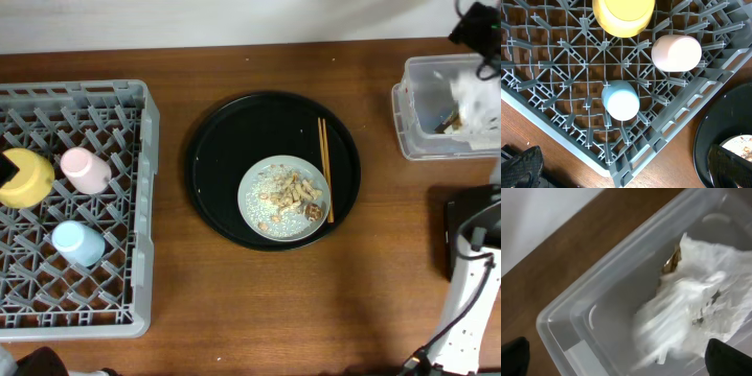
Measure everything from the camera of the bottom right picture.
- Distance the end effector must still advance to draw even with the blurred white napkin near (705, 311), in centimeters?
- Approximately 13.4 cm
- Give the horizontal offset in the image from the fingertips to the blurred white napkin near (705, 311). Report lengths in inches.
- Right by 4.5 in
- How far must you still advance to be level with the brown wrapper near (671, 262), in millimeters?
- Approximately 199 mm
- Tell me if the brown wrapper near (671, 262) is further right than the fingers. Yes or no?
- Yes
